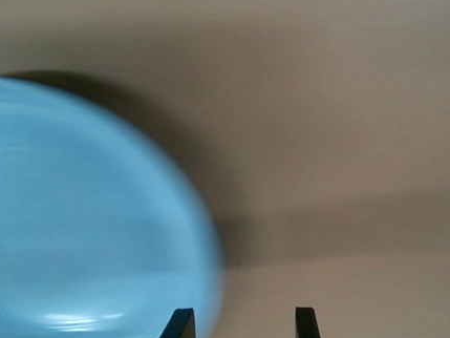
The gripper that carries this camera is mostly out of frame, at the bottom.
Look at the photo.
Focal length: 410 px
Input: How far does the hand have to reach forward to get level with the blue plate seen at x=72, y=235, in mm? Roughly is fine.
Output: 59 millimeters
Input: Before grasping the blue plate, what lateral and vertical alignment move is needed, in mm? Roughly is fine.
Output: 98 millimeters to the left; 26 millimeters up
